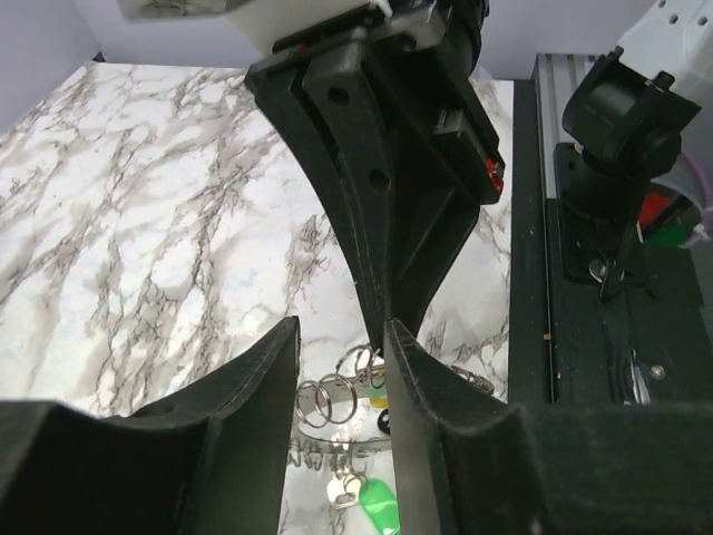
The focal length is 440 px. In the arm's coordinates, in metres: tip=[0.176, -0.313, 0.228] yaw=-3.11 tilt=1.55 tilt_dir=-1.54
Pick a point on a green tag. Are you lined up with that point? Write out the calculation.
Green tag: at (377, 501)
Where the gripper would land if it went straight down: (379, 480)
Offset right in the image ≈ -0.002 m
Offset up in the image ≈ -0.013 m
Image right, in the arm's axes = (cos(yaw), sin(yaw)) = (cos(-3.11), sin(-3.11)) = (-1.000, -0.032)
Image up, in the arm's axes = (-sin(yaw), cos(yaw)) = (0.032, -1.000)
Move = offset right × image right + offset up × image up = -0.002 × (-1.000, -0.032) + (-0.013) × (0.032, -1.000) = (0.002, 0.013) m
Target = tip + move = (0.176, -0.313) + (0.002, 0.013) = (0.178, -0.300) m
Distance to move = √(0.002² + 0.013²) = 0.013 m
Lined up (within 0.02 m)? 0.013 < 0.02, so yes
